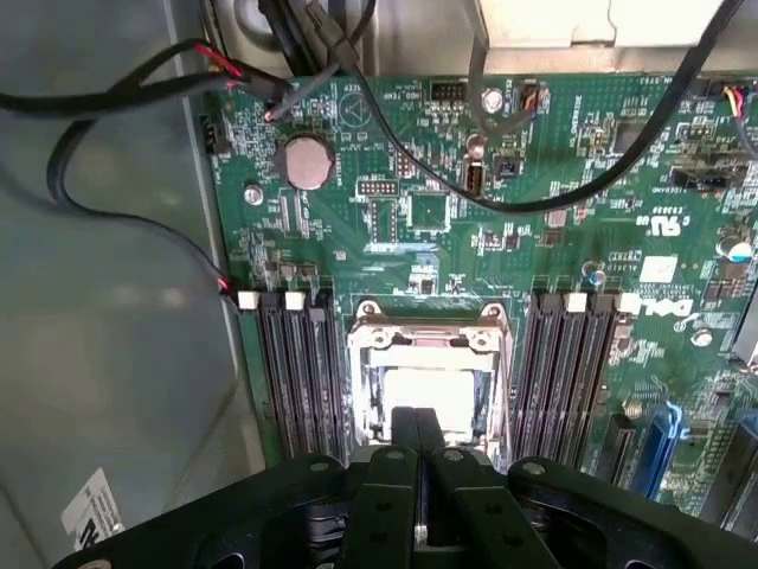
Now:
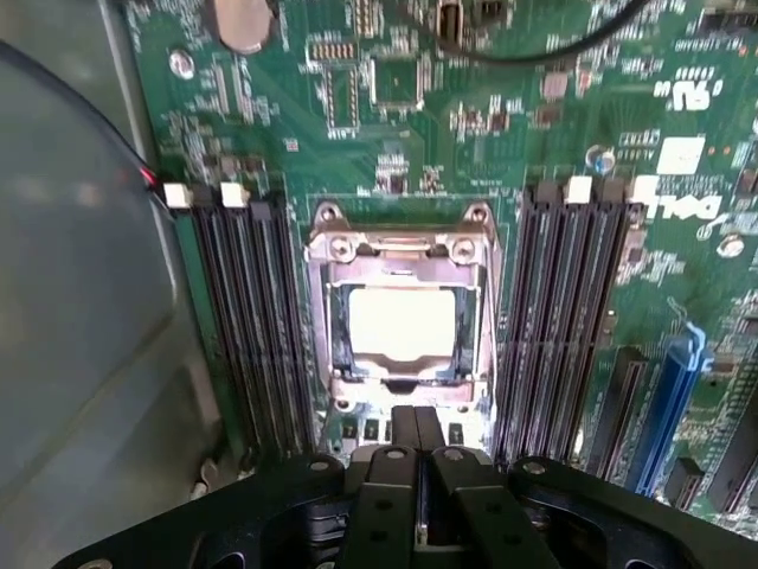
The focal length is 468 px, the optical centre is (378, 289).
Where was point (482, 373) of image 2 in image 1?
[495, 435]
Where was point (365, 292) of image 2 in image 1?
[398, 372]
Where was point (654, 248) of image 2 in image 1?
[639, 338]
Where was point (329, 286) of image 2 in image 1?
[368, 367]
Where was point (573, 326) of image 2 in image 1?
[572, 399]
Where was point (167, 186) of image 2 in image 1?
[240, 294]
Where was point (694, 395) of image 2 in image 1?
[676, 453]
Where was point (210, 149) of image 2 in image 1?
[271, 257]
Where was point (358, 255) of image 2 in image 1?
[393, 343]
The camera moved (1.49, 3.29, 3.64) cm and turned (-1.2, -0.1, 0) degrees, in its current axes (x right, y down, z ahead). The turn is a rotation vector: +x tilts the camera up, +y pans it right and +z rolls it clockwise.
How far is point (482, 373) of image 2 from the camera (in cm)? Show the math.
In image 1: (495, 435)
Lens distortion: small
Without the rotation = (495, 435) rotated by (1.2, 0.1, 0) degrees = (495, 424)
Disparity in y = 424 − 373 = 51 px
Pixels from centre = 424 − 289 = 135 px
Depth = (focal length × move down − pixels from centre × move ahead) ÷ disparity = (468 × 3.29 − 135 × 3.64) ÷ 51 = (1539.72 − 491.4) ÷ 51 = 1048.32 ÷ 51 = 20.6 cm
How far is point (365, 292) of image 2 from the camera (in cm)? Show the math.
In image 1: (398, 372)
Lens distortion: small
Without the rotation = (398, 372) rotated by (1.2, 0.1, 0) degrees = (399, 362)
Disparity in y = 362 − 292 = 70 px
Pixels from centre = 362 − 289 = 73 px
Depth = (focal length × move down − pixels from centre × move ahead) ÷ disparity = (468 × 3.29 − 73 × 3.64) ÷ 70 = (1539.72 − 265.72) ÷ 70 = 1274 ÷ 70 = 18.2 cm
